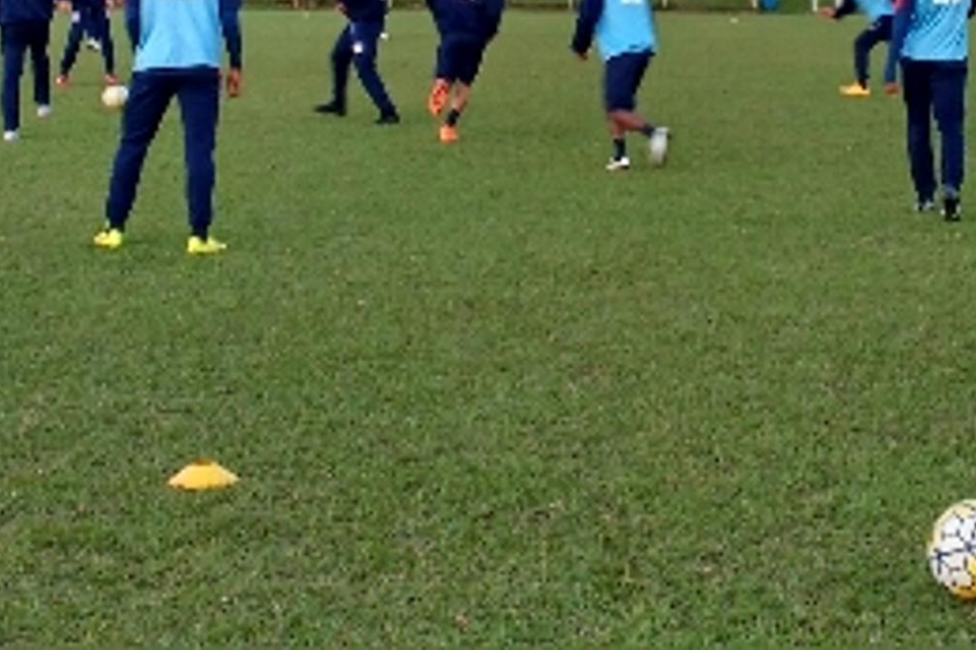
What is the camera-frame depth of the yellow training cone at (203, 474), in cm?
780.1
